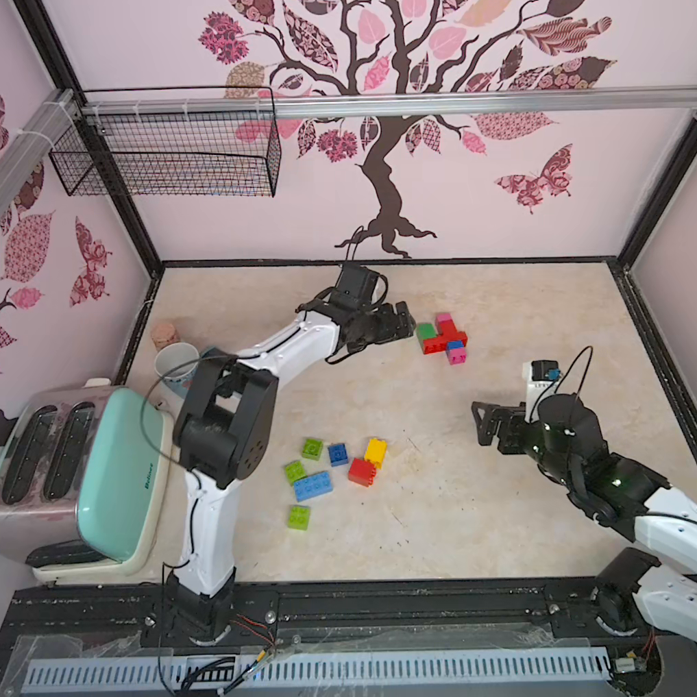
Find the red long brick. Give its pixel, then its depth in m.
(431, 345), 1.056 m
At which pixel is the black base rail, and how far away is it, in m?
(358, 616), 0.765 m
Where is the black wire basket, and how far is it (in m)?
(104, 155), 1.000 m
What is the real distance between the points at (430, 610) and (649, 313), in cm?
85.2
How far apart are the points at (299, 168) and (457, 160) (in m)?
0.34
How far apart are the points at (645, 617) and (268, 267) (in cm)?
99.5
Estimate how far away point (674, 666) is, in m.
0.71
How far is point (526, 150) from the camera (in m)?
1.06
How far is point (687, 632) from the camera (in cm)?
58.9
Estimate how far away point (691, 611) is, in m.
0.58
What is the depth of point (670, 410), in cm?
97.9
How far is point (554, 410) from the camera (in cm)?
63.0
